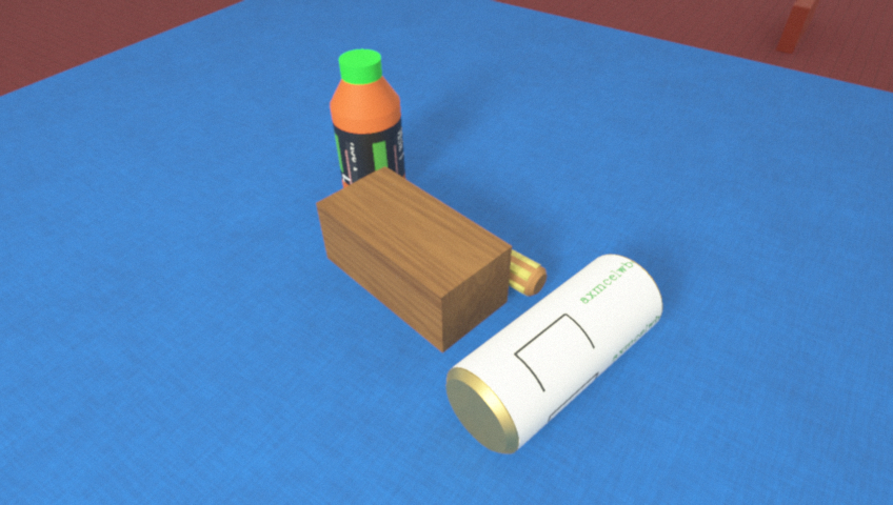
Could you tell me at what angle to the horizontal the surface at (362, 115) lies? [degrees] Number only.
61
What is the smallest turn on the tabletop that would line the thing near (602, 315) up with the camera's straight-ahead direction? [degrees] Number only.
49
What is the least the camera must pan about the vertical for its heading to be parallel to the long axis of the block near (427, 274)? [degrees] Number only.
44
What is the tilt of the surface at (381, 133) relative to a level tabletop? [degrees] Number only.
89
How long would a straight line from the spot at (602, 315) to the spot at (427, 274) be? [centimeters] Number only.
10.2
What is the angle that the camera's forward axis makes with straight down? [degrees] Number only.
47
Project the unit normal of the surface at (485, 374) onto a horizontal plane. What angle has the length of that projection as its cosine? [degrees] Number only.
85
